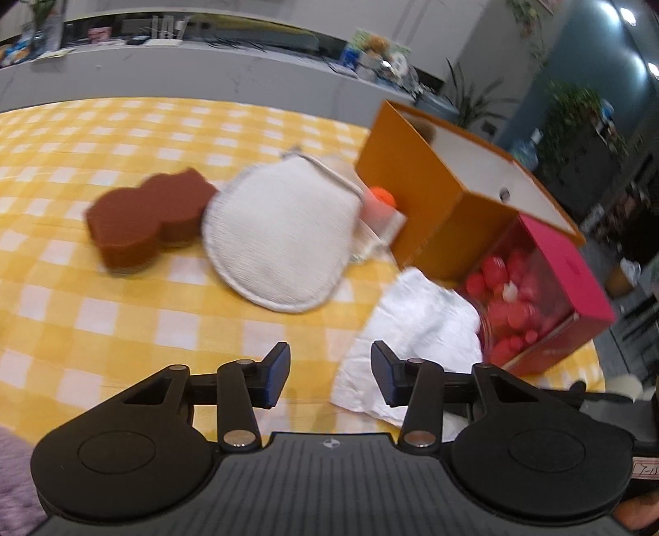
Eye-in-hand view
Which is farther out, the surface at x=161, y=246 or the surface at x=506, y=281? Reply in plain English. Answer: The surface at x=506, y=281 is the more distant one.
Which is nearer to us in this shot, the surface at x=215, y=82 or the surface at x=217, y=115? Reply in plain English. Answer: The surface at x=217, y=115 is closer to the camera.
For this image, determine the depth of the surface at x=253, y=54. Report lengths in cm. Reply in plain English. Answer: Close to 122.3 cm.
